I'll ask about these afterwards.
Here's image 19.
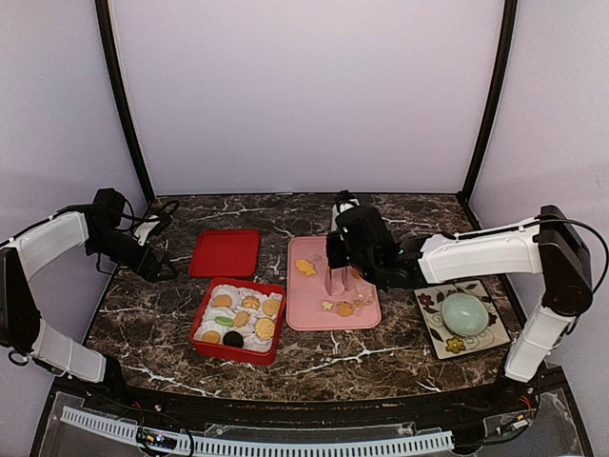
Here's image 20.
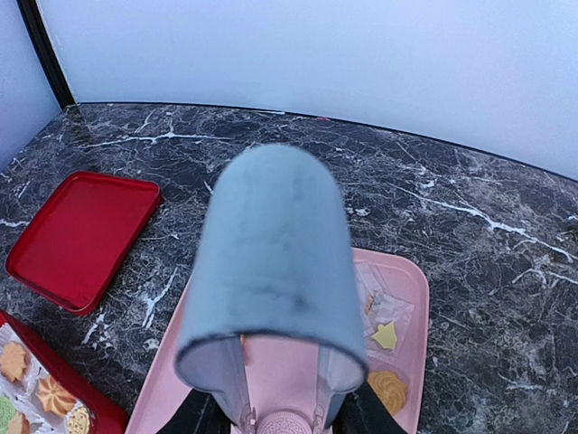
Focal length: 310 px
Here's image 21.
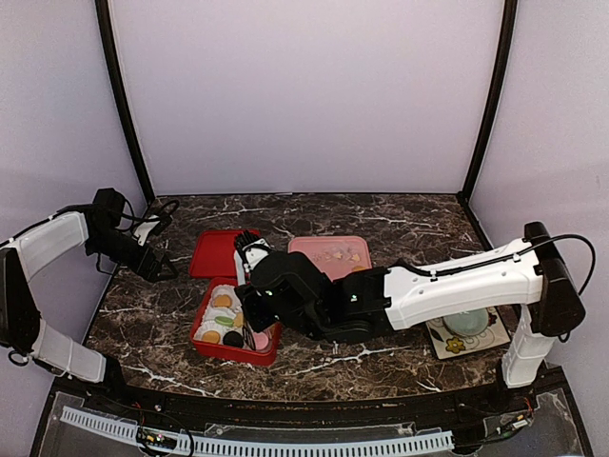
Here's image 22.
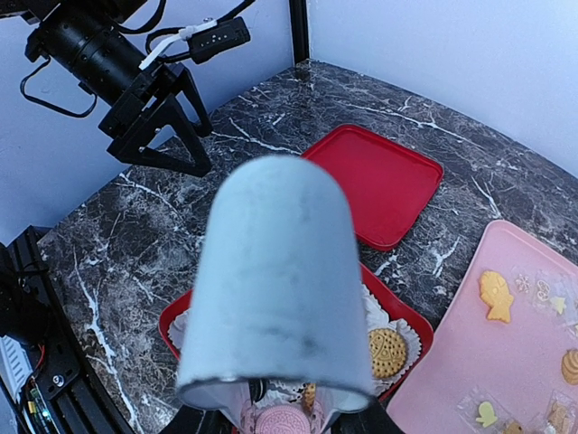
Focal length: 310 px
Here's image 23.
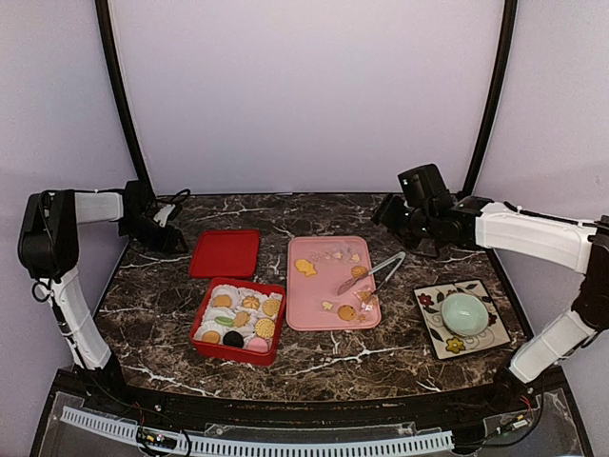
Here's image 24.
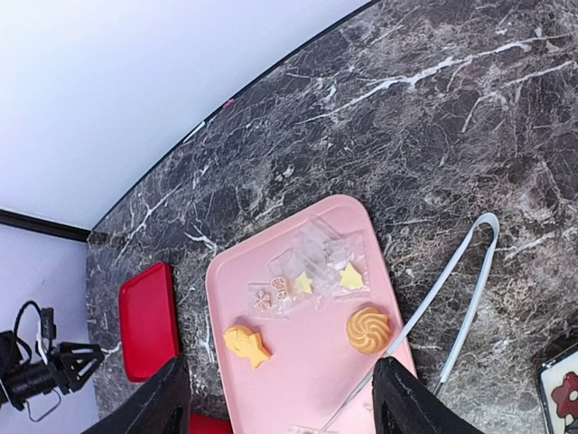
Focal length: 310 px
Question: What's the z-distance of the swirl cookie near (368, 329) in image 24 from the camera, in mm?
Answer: 240 mm.

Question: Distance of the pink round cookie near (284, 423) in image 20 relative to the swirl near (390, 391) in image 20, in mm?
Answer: 86 mm.

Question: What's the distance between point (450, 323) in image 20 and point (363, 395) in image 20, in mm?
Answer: 234 mm.

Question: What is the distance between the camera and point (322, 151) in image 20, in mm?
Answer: 406 mm.

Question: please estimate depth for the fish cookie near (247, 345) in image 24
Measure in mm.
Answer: 312 mm.

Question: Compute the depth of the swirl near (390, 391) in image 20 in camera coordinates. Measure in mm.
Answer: 205 mm.

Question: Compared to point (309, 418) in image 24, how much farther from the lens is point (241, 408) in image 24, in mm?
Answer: 51 mm.

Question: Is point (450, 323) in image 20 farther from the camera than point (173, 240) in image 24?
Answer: No.

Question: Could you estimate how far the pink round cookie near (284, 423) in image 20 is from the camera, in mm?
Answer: 204 mm.

